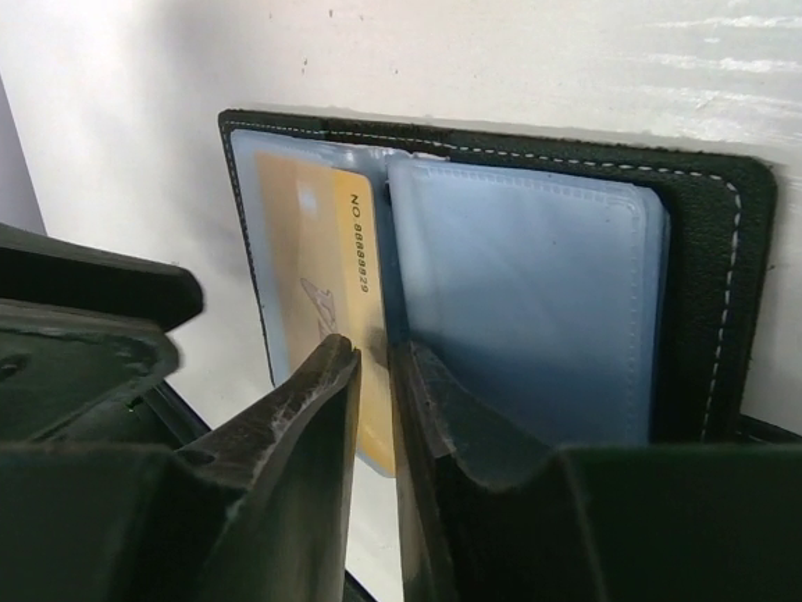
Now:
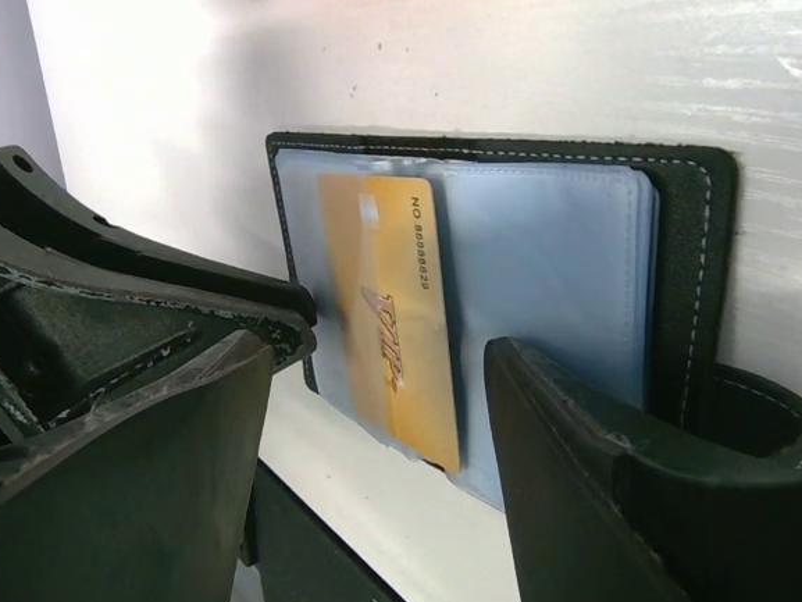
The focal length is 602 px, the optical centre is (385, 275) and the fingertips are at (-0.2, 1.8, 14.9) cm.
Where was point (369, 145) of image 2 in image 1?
[330, 130]
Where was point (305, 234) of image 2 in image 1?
[254, 220]
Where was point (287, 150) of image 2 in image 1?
[242, 131]
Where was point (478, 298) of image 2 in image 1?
[441, 314]
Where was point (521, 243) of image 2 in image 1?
[500, 264]
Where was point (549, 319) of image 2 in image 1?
[528, 351]
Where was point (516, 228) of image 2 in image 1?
[493, 245]
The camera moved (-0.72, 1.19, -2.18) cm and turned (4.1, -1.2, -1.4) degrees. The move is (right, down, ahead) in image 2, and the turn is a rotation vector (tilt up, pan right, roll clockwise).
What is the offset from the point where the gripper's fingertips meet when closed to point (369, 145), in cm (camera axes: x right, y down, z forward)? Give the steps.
Match in image 1: (330, 130)
Lens distortion: small
Without the rotation = (330, 130) rotated by (-4.1, 1.2, 1.4) degrees = (346, 174)
Shift in y = 174 - 145 = 29 px
Pixels from centre = 174 - 275 = -101 px
Depth = (focal length * move down - pixels from centre * move ahead) / shift = (602 * 1.19 - (-101) * (-2.18)) / 29 = (716.38 - 220.18) / 29 = 496.2 / 29 = 17.1 cm
Right of the camera = (x - centre x) * depth / focal length = (369 - 385) * 17.1 / 602 = -0.5 cm
Down from the camera = (y - centre y) * depth / focal length = (145 - 275) * 17.1 / 602 = -3.7 cm
Offset = (right, down, depth) - fingertips = (-0.5, -3.7, 17.1) - (-0.2, 1.8, 14.9) = (-0.3, -5.5, 2.2) cm
If I closed now, would that point be between the fingertips? no
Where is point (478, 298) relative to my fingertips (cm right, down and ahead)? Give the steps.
Match in image 1: (441, 314)
Lens distortion: small
Without the rotation = (441, 314) rotated by (-4.1, 1.2, 1.4) degrees = (453, 359)
Shift in y = 359 - 298 = 61 px
Pixels from centre = 359 - 275 = 84 px
Depth = (focal length * move down - pixels from centre * move ahead) / shift = (602 * 1.19 - 84 * (-2.18)) / 61 = (716.38 - (-183.12)) / 61 = 899.5 / 61 = 14.7 cm
Right of the camera = (x - centre x) * depth / focal length = (478 - 385) * 14.7 / 602 = 2.3 cm
Down from the camera = (y - centre y) * depth / focal length = (298 - 275) * 14.7 / 602 = 0.6 cm
Offset = (right, down, depth) - fingertips = (2.3, 0.6, 14.7) - (-0.2, 1.8, 14.9) = (2.5, -1.2, -0.2) cm
If I closed now, would that point be between the fingertips? maybe
